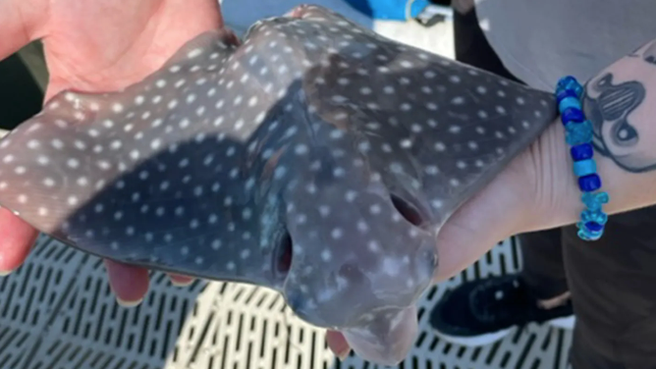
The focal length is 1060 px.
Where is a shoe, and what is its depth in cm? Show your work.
Position in the image: (492, 311)
Opposite edges: (429, 316), (571, 305)
Size in pixels = sqrt((571 - 429)^2 + (316 - 305)^2) = 142 px
Actual size: about 22.0 cm
Depth = focal length * actual size / size in pixels = 1060 * 22.0 / 142 = 164.2 cm
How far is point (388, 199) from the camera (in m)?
0.975
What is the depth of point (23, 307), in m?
1.783
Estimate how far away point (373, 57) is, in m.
1.134
